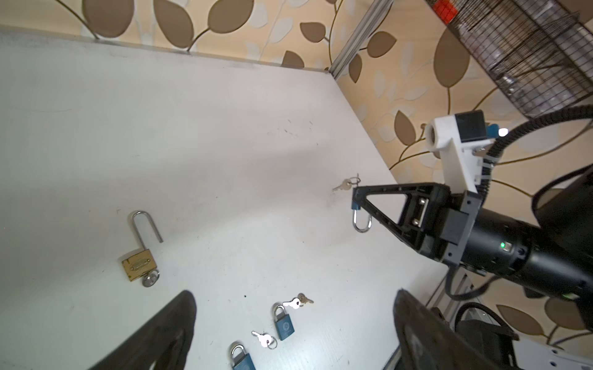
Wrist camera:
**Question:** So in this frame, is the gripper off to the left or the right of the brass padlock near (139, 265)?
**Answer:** right

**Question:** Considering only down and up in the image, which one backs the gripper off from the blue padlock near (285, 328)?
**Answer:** up

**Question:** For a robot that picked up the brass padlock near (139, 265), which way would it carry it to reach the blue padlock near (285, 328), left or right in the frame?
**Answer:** right

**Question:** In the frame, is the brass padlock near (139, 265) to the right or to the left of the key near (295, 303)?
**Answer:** left

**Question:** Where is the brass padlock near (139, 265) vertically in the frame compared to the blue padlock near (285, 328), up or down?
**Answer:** up

